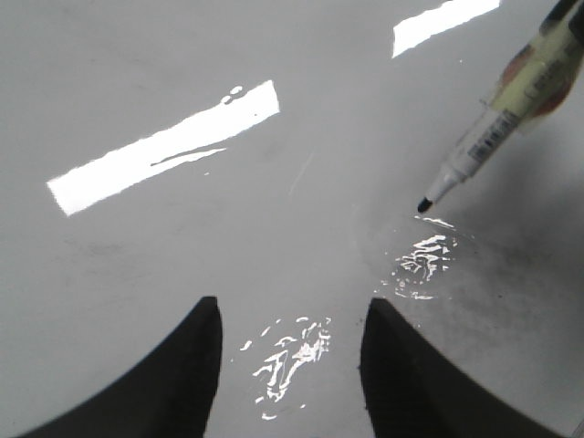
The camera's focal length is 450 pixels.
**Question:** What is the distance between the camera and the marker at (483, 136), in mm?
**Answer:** 193 millimeters

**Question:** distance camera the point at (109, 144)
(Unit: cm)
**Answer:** 20.4 centimeters

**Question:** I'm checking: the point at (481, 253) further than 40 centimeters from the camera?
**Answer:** No

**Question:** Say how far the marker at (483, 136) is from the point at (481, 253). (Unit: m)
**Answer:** 0.088 meters

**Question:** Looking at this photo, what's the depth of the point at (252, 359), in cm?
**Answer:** 19.2 centimeters

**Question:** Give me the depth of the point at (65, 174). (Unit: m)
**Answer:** 0.193 meters

